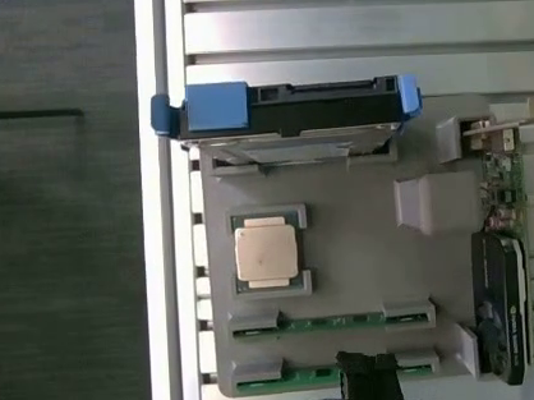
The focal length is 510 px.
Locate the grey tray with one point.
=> (x=358, y=256)
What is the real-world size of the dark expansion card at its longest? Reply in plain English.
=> 9 centimeters end to end.
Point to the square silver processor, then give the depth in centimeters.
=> (x=266, y=251), 36 centimeters
